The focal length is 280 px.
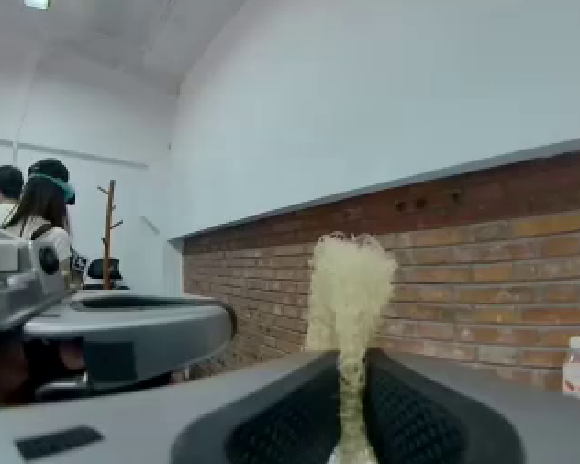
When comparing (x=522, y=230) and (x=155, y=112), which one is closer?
(x=522, y=230)

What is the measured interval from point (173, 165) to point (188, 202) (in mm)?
618

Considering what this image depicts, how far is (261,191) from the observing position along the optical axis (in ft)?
4.106

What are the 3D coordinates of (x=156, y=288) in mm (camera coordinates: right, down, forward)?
(-1247, 525, 2544)

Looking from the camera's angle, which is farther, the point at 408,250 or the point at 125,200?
the point at 125,200

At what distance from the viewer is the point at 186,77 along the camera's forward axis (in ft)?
8.351

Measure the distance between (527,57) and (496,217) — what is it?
42.8 centimetres

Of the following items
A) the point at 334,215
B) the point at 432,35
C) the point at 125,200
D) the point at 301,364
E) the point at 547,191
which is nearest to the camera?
the point at 301,364

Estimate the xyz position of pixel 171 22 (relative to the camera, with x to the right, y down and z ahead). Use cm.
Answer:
(-104.7, -167.0, 193.1)

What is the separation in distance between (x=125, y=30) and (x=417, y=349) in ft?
9.951

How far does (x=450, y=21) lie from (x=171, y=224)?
2374 mm

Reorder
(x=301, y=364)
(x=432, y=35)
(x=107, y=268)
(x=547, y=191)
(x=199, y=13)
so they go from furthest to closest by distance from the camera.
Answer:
(x=199, y=13), (x=107, y=268), (x=432, y=35), (x=547, y=191), (x=301, y=364)

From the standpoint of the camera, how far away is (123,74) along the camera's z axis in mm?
2489

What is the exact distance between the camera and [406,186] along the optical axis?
84.3 cm

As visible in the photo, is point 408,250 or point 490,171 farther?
point 408,250

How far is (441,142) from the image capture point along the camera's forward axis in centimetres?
61.4

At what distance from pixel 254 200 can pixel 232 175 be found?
0.290 meters

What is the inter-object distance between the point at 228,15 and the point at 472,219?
2293mm

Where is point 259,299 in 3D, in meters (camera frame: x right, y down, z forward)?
(-0.170, 0.368, 1.510)

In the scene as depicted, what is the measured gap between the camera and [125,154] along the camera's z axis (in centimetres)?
250.1

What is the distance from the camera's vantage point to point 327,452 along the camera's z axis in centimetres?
9.1

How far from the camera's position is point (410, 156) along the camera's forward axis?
0.685m

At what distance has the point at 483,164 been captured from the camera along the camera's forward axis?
56.2 cm
